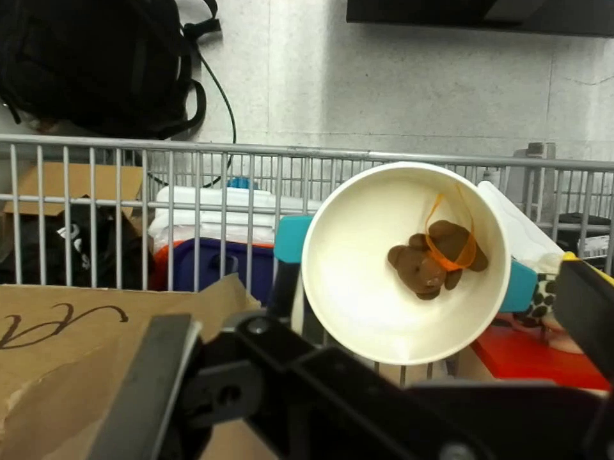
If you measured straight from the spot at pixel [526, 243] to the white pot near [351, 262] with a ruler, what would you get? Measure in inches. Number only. 4.8
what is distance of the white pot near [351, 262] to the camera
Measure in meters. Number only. 0.315
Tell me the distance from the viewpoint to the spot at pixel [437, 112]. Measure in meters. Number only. 0.999
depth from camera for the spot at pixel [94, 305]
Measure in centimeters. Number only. 32.7
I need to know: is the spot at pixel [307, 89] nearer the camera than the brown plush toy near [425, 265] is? No.
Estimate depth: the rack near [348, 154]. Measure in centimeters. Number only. 32.8
